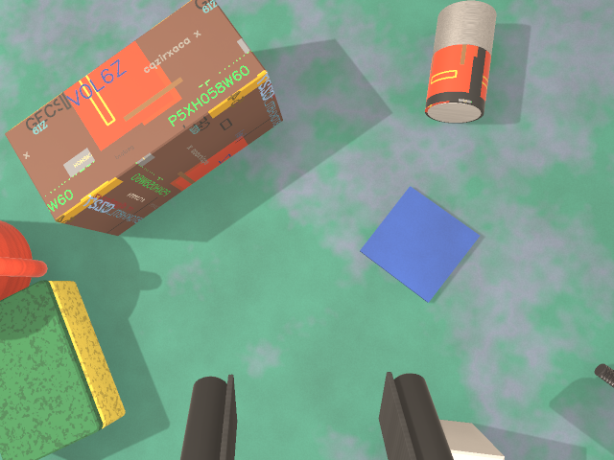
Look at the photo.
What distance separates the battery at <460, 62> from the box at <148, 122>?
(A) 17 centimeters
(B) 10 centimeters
(A) 17 centimeters
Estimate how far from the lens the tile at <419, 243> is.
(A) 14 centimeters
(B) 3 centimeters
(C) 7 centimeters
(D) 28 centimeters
(D) 28 centimeters
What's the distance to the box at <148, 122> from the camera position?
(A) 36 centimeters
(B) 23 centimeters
(B) 23 centimeters
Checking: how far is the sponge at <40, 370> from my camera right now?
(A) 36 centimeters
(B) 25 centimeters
(B) 25 centimeters
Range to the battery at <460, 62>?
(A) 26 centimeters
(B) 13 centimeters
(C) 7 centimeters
(A) 26 centimeters
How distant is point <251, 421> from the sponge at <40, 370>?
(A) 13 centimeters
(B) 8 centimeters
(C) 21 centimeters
(A) 13 centimeters
